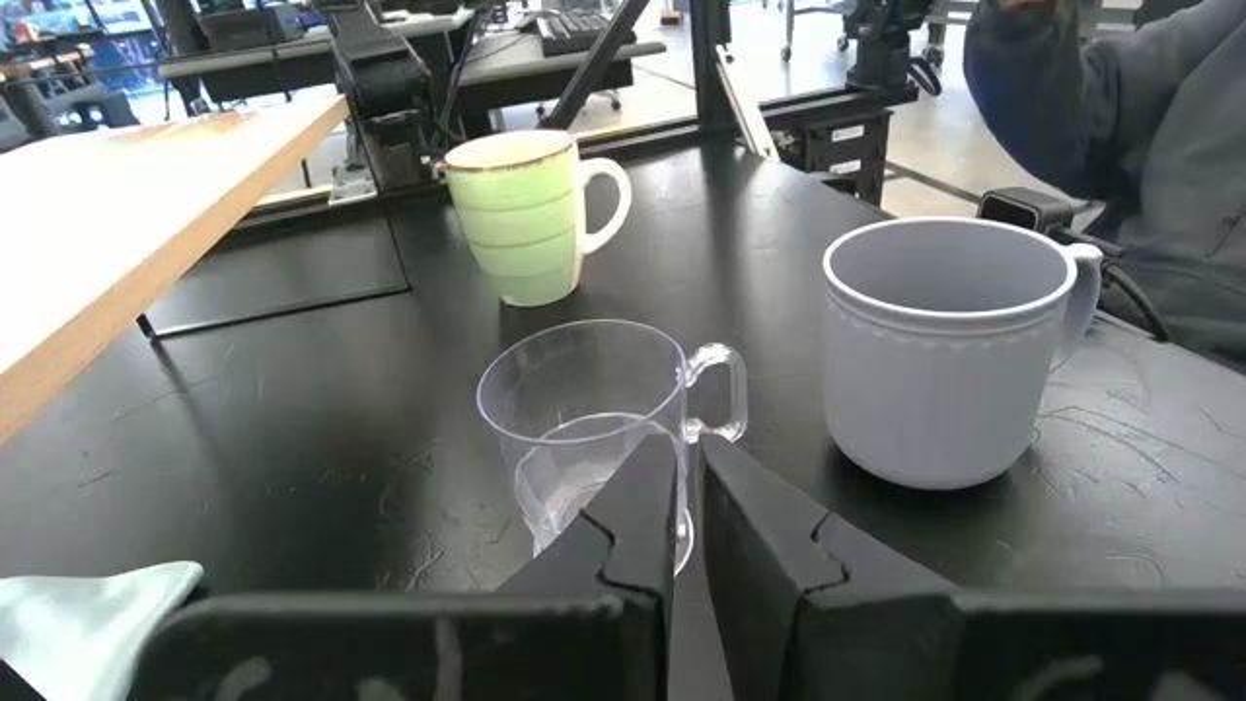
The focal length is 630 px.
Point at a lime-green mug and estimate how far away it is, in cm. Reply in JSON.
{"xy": [516, 172], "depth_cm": 37.9}
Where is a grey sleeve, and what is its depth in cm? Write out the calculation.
Location: (1075, 100)
Endpoints: (1104, 39), (1104, 197)
Size in pixels = 197 - 39 = 158 px
True size ~ 14.1 cm
Distance from the camera = focal length * true size / size in pixels = 630 * 14.1 / 158 = 56.2 cm
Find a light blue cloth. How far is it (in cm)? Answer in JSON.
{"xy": [80, 622], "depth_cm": 23.6}
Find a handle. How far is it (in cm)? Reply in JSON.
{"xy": [598, 166], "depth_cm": 43.5}
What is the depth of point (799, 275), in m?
0.417
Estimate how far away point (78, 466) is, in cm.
35.3
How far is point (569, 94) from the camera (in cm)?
71.8
